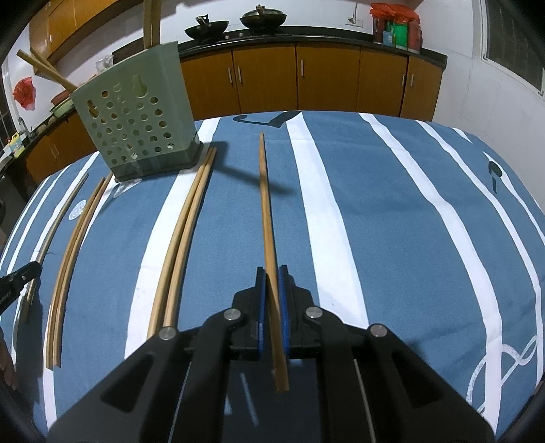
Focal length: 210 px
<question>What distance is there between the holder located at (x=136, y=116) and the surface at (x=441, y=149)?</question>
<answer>approx. 418 millimeters</answer>
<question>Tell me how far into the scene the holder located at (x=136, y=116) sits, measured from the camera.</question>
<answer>approx. 161 millimeters</answer>
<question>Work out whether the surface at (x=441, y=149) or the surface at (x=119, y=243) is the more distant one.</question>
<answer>the surface at (x=441, y=149)</answer>
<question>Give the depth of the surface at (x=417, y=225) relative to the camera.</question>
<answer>approx. 149 millimeters</answer>
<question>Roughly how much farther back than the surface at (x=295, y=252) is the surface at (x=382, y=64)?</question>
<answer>approx. 793 millimeters</answer>
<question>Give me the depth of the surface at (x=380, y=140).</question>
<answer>approx. 243 millimeters</answer>
